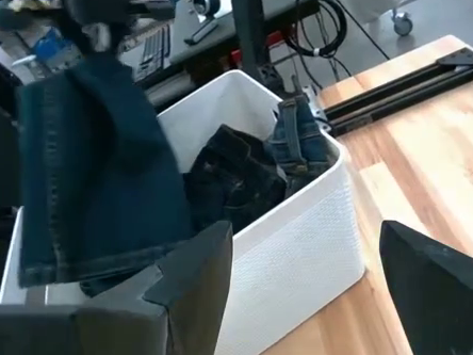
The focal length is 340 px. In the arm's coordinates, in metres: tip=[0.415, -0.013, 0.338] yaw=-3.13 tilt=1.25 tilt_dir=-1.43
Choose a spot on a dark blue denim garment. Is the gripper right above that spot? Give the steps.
Dark blue denim garment: at (295, 144)
Where the gripper would land: below the picture
Error right in the picture ≈ -0.028 m
Error up in the picture ≈ 0.198 m
Picture right, in the arm's axes = (cos(yaw), sin(yaw)) = (cos(-3.13), sin(-3.13)) = (-1.000, -0.012)
Picture up, in the arm's axes = (-sin(yaw), cos(yaw)) = (0.012, -1.000)
Move = error right * picture right + error up * picture up = -0.028 * (-1.000, -0.012) + 0.198 * (0.012, -1.000) = (0.030, -0.198) m
New position = tip + move = (0.415, -0.013) + (0.030, -0.198) = (0.445, -0.211) m
Distance to move = sqrt(0.030^2 + (-0.198)^2) = 0.200 m
Lined up (within 0.02 m)? 0.200 >= 0.02, so no
